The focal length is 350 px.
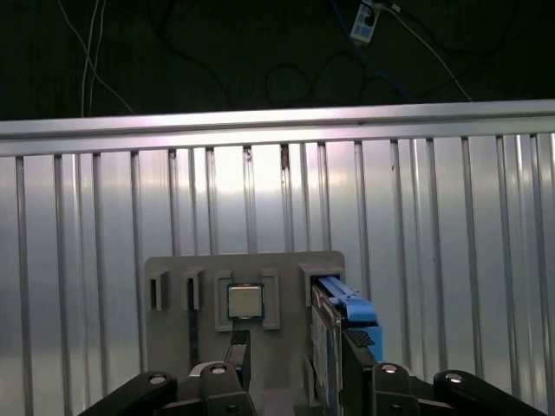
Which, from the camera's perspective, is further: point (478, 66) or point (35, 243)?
point (478, 66)

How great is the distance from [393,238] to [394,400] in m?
0.294

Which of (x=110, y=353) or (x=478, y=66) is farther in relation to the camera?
(x=478, y=66)

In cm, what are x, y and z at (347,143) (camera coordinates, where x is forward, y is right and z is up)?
(37.2, 7.8, 7.4)

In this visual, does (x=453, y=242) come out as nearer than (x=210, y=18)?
Yes

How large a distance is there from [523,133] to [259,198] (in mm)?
303

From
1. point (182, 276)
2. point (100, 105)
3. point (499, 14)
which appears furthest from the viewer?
point (499, 14)

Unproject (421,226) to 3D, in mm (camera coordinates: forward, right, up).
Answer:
(374, 160, -16)

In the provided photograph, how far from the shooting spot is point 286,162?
0.374m

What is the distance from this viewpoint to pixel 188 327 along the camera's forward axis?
1.144 feet

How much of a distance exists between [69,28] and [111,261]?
1211mm

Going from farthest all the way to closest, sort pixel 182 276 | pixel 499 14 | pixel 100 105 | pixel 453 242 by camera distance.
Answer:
1. pixel 499 14
2. pixel 100 105
3. pixel 453 242
4. pixel 182 276

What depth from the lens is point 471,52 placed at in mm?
1250

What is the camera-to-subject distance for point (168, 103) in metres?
1.188

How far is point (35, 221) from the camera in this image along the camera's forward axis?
0.357 m

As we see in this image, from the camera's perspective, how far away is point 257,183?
367mm

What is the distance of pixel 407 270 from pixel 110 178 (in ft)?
1.091

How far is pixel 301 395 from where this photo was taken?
354mm

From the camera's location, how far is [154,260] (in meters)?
0.353

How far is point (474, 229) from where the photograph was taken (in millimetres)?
376

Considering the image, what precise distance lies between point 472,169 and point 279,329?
273 millimetres

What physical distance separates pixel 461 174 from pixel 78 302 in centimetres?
43.4

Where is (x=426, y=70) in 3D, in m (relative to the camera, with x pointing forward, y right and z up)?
(1.237, 0.546, 0.513)
